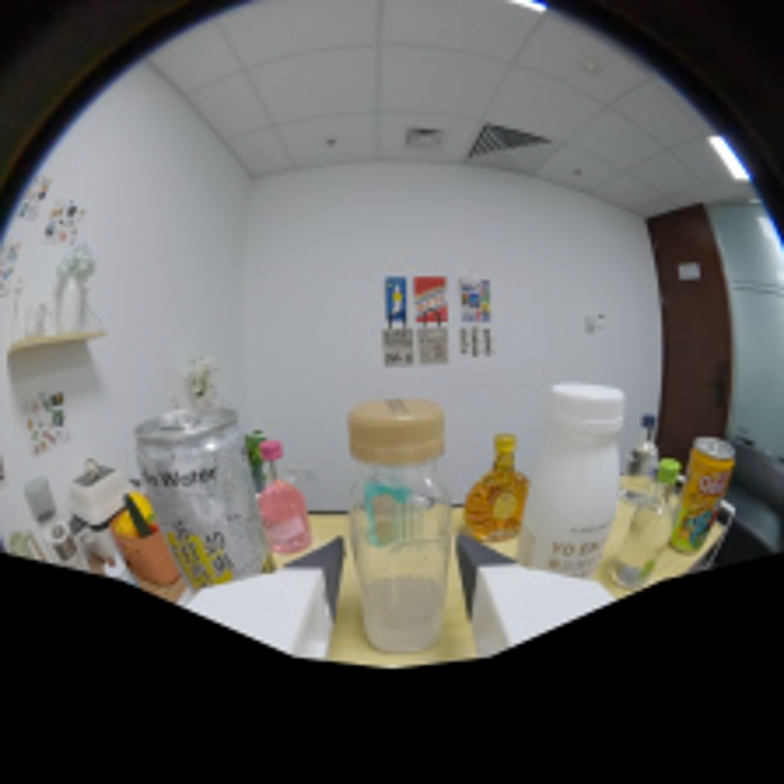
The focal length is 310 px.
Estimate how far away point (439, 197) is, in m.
1.763
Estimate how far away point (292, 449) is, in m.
1.993
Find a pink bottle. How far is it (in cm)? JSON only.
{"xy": [285, 512], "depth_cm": 22.3}
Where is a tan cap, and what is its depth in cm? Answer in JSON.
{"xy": [379, 432], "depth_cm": 10.8}
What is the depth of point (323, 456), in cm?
201.1
